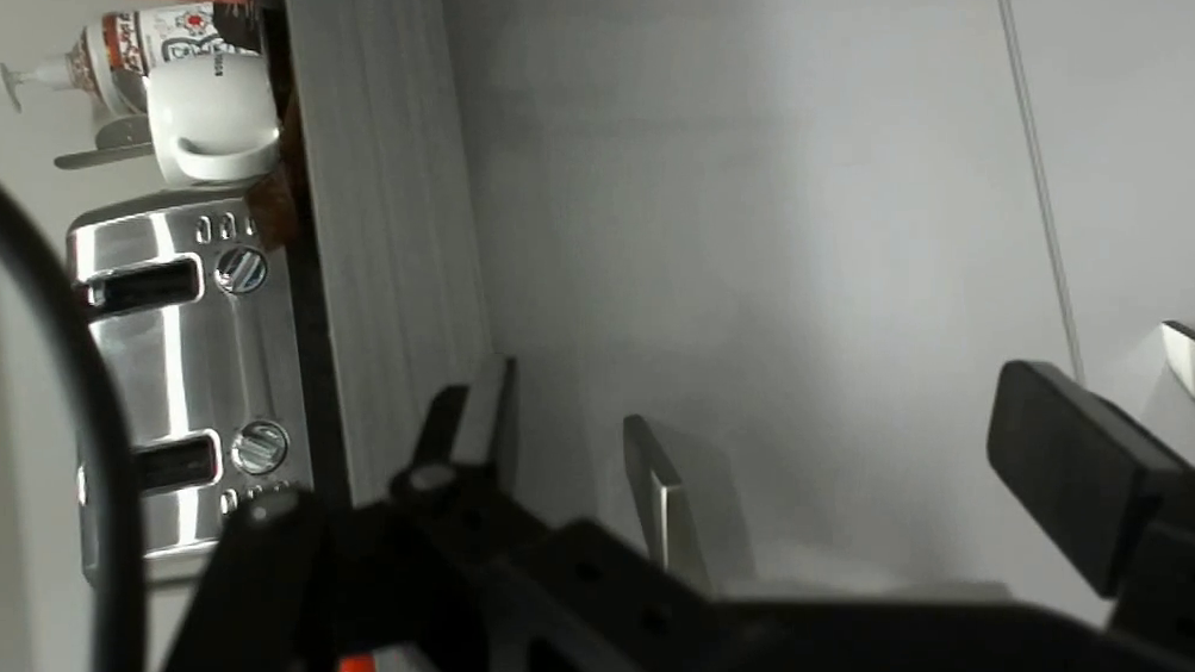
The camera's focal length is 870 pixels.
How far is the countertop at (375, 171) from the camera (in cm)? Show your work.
Real span: about 3.8 cm
Opposite edges: (309, 181), (463, 160)
Apparent span = sqrt((463 - 309)^2 + (181 - 160)^2) = 155 px
Depth = focal length * real span / apparent span = 870 * 3.8 / 155 = 21.3 cm
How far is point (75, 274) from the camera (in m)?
0.576
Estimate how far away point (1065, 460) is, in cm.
13.8
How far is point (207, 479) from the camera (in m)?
0.540
